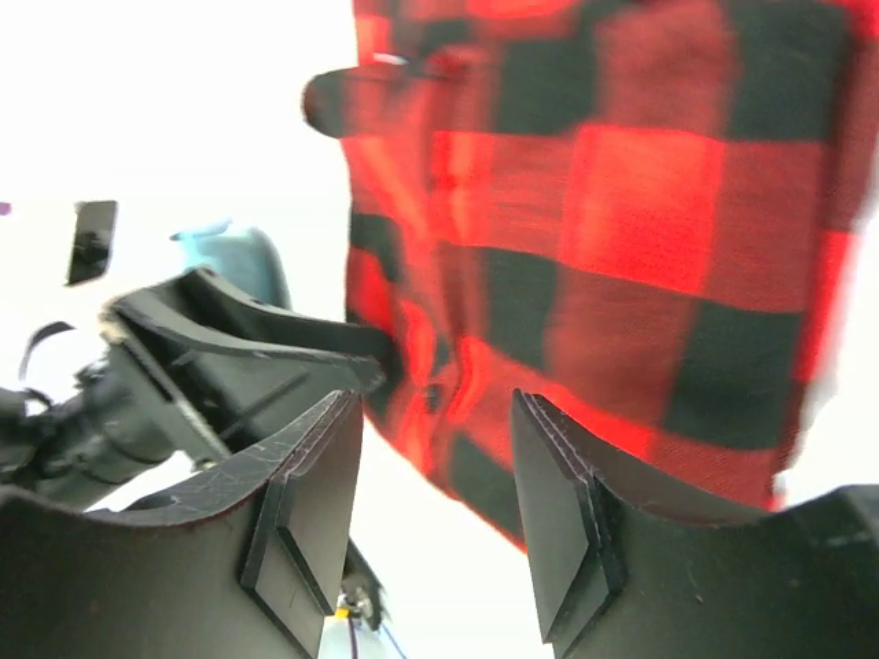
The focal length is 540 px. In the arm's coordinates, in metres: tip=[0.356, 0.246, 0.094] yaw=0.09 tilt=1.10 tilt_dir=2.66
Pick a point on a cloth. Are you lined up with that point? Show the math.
Cloth: at (609, 191)
Spot straight below the gripper: (577, 352)
Gap right in the picture ≈ 0.005 m
Gap up in the picture ≈ 0.053 m
Picture right, in the arm's axes = (cos(yaw), sin(yaw)) = (cos(0.09), sin(0.09)) = (0.996, 0.090)
Picture up, in the arm's axes = (-sin(yaw), cos(yaw)) = (-0.090, 0.996)
Move = gap right × picture right + gap up × picture up = 0.005 × (0.996, 0.090) + 0.053 × (-0.090, 0.996) = (0.000, 0.053) m
New position = tip + move = (0.356, 0.246) + (0.000, 0.053) = (0.356, 0.299) m
Distance to move = √(0.000² + 0.053²) = 0.053 m
Lined up (within 0.02 m)? 0.053 ≥ 0.02, so no
